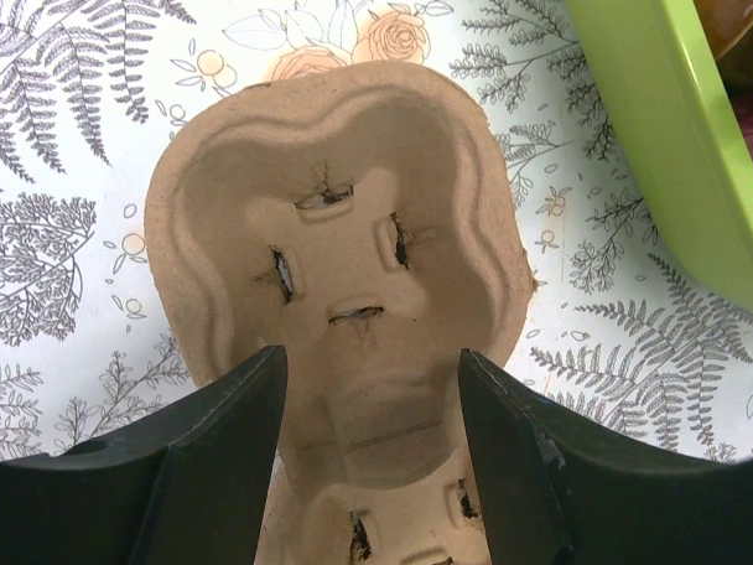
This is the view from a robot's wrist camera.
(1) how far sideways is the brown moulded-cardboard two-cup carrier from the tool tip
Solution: 0.6 inches left
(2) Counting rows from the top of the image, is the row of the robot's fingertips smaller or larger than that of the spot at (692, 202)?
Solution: larger
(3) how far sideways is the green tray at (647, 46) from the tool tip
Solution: 3.4 inches right
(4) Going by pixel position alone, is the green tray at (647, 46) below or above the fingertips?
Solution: above
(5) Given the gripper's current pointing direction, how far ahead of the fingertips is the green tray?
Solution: 3.2 inches
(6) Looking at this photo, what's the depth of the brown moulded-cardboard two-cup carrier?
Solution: 6.6 inches
